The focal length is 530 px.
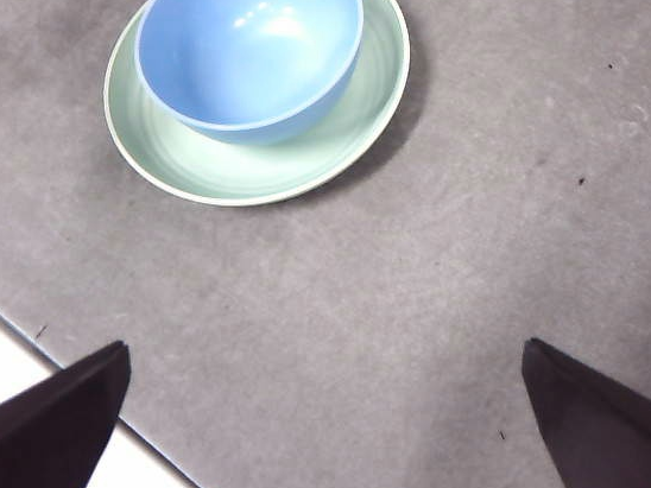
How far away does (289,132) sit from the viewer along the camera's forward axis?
30.2 cm

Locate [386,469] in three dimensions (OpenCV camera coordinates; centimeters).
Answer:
(3.1, 11.3, 27.3)

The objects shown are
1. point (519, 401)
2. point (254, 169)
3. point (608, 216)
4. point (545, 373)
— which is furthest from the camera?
point (254, 169)

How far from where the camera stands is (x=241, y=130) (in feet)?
0.94

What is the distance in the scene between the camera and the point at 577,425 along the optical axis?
100 mm

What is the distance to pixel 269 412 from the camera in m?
0.29

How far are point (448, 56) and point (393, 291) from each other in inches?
6.50

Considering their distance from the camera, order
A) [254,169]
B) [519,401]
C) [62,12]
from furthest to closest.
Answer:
[62,12] > [254,169] > [519,401]

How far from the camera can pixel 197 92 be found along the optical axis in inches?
13.84

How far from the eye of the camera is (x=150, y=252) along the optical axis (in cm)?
33.7

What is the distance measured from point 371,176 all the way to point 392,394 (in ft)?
0.43

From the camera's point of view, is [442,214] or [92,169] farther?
[92,169]

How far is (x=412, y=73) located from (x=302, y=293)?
165 mm

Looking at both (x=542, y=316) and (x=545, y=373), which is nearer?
(x=545, y=373)

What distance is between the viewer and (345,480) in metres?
0.27

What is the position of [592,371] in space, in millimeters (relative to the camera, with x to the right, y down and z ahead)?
(51, 24, 104)

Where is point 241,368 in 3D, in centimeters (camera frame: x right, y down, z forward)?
(-4.7, 7.0, 30.2)

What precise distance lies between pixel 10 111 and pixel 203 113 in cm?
16.2

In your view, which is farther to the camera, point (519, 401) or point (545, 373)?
point (519, 401)

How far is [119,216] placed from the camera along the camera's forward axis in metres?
0.35

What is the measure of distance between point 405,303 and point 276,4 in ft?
0.72

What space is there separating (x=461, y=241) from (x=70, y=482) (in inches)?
9.66

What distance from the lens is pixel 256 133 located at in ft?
0.96
